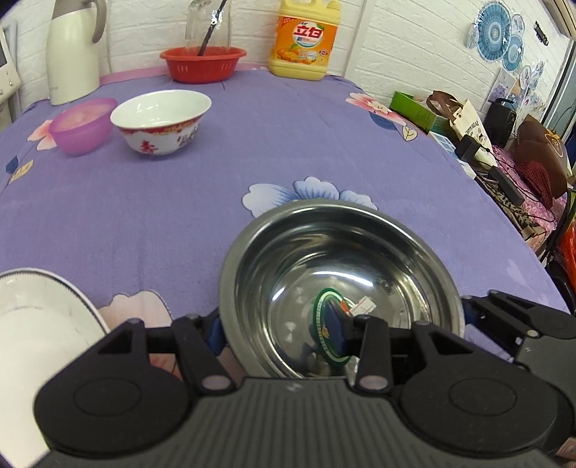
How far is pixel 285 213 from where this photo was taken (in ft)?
0.52

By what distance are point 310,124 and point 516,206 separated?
0.64 meters

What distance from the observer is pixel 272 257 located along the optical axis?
158 mm

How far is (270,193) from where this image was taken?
0.805 ft

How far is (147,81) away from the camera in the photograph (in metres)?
0.43

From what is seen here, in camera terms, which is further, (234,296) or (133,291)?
(133,291)

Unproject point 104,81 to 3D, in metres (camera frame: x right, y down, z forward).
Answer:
(-0.451, -0.371, 0.422)

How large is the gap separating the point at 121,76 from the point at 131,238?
1.797 feet

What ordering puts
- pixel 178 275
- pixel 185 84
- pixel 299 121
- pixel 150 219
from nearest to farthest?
pixel 178 275 → pixel 150 219 → pixel 299 121 → pixel 185 84

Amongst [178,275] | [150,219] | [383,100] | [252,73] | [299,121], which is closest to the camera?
[178,275]

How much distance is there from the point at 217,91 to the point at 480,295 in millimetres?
497

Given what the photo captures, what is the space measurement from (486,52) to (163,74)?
4.032 feet

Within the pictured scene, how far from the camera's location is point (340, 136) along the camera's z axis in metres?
0.36

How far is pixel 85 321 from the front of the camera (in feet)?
0.33

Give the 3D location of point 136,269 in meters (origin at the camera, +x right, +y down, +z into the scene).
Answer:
(-0.114, 0.021, 0.165)

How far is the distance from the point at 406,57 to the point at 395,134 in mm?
546

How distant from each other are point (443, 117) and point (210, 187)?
2.566ft

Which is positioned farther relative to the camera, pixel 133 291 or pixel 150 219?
pixel 150 219

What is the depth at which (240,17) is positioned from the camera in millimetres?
477

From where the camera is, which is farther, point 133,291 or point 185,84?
point 185,84

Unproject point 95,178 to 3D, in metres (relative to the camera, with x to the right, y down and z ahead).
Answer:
(-0.209, -0.064, 0.214)

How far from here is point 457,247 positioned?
0.25 m

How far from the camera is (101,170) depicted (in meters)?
0.22
